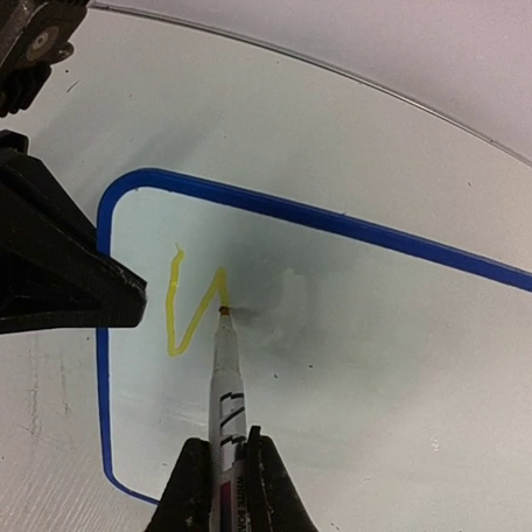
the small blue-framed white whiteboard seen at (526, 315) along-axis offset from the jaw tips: 3.5cm.
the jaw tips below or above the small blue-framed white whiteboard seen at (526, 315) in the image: Below.
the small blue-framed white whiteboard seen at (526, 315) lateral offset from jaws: Right by 11.0cm.
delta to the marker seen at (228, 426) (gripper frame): Left by 0.2cm, up by 0.5cm and forward by 0.5cm.
